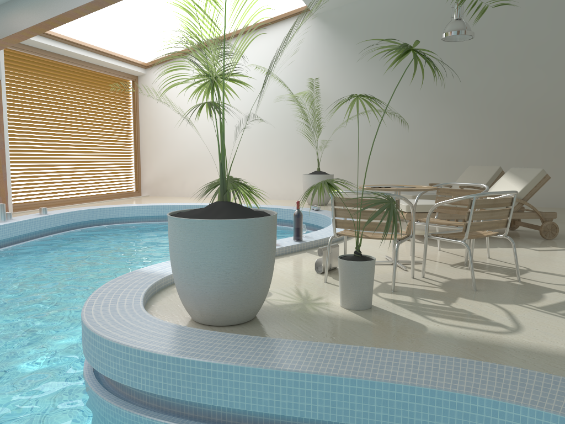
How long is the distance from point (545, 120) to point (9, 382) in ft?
33.4

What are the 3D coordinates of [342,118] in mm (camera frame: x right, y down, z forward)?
(1338, -2078, 10935)

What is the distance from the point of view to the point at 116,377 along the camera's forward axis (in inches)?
95.3

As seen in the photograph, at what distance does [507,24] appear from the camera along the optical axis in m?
9.80

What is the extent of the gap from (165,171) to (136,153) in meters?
0.88

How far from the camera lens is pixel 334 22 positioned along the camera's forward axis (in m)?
10.8

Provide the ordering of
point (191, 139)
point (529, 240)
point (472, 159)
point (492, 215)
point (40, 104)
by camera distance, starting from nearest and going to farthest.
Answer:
point (492, 215)
point (529, 240)
point (40, 104)
point (472, 159)
point (191, 139)

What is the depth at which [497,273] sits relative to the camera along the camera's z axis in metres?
4.21

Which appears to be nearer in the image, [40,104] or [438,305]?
[438,305]

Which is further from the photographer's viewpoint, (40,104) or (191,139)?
(191,139)

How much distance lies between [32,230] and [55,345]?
464 cm

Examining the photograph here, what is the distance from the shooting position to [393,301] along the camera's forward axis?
337 cm

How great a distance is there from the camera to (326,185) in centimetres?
320

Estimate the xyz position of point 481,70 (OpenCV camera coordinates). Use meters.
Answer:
(4.08, -2.90, 10.02)

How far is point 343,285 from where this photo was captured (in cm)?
318

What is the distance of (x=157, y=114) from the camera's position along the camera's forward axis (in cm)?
1224

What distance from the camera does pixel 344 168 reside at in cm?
1104

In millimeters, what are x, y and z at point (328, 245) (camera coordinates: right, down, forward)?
(367, 270, 3893)

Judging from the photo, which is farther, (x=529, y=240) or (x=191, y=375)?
(x=529, y=240)

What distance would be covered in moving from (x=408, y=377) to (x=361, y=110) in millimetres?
9340

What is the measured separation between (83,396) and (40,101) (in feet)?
28.1

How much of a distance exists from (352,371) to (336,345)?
29 cm

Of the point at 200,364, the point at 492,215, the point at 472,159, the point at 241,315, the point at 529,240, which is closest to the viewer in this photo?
the point at 200,364
